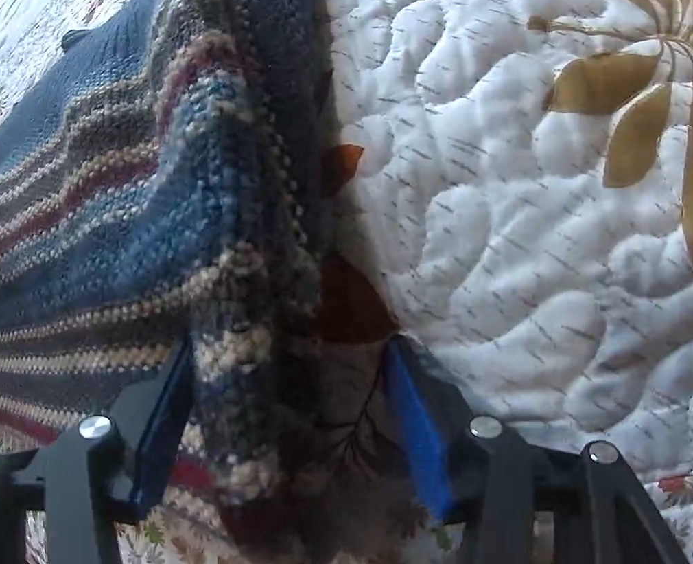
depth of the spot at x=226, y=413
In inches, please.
about 3.8 in
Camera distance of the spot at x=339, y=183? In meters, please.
about 0.124 m
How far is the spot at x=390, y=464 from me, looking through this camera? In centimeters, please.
about 11.3 cm
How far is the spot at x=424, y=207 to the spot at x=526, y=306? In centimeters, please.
about 3.7 cm
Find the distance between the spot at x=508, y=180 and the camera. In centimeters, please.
about 9.9 cm
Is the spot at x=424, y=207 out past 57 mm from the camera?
yes
